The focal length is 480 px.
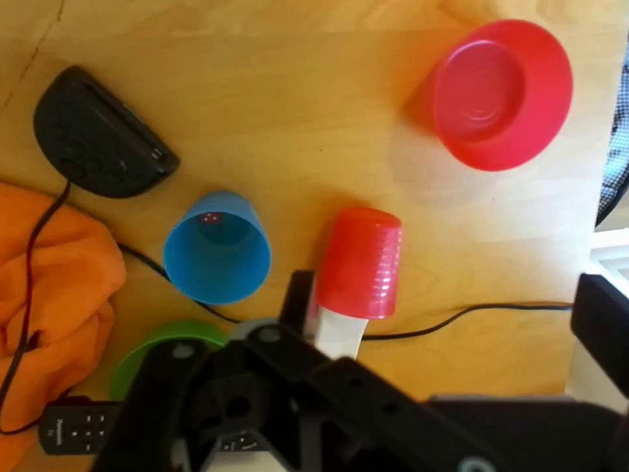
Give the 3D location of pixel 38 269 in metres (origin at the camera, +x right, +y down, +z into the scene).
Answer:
(-0.215, 0.026, 0.396)

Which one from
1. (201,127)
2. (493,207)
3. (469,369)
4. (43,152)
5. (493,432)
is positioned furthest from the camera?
(469,369)

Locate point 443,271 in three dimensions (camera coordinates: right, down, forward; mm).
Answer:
(132, 36, 481)

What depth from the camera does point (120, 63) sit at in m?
0.38

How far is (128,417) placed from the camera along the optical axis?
0.09 meters

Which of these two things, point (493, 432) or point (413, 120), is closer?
point (493, 432)

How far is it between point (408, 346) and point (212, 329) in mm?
205

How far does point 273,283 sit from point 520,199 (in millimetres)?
256

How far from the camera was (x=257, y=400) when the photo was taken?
0.12 metres

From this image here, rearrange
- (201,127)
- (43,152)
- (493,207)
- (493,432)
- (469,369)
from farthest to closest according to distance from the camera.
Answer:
(469,369)
(493,207)
(201,127)
(43,152)
(493,432)

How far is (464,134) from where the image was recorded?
0.42 m

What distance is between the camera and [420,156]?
1.418ft

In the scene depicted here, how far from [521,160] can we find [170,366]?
0.37 metres

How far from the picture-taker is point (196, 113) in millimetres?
399

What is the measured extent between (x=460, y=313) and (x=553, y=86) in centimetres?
24.2

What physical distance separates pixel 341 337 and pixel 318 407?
380mm

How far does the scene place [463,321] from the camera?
20.00 inches

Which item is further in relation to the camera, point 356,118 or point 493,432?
point 356,118

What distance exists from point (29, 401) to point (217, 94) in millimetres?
283

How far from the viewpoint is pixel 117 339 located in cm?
46.8

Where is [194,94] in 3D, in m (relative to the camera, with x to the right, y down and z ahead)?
(-0.095, -0.113, 0.394)

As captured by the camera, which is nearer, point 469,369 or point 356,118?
point 356,118

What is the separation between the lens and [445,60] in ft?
1.23
